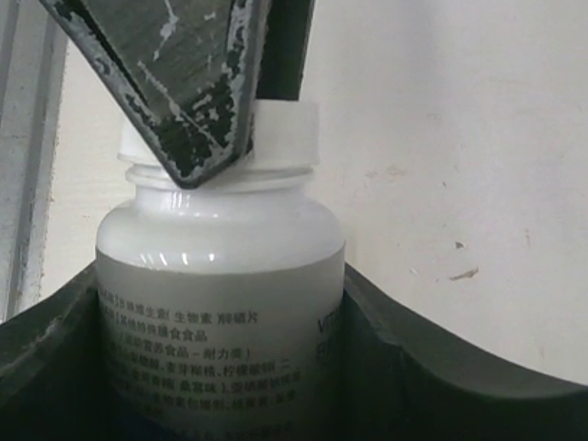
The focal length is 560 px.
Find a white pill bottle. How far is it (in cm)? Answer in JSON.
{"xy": [221, 283], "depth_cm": 9.2}
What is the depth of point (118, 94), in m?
0.089
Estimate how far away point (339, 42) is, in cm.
34.9
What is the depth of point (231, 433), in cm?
9.7
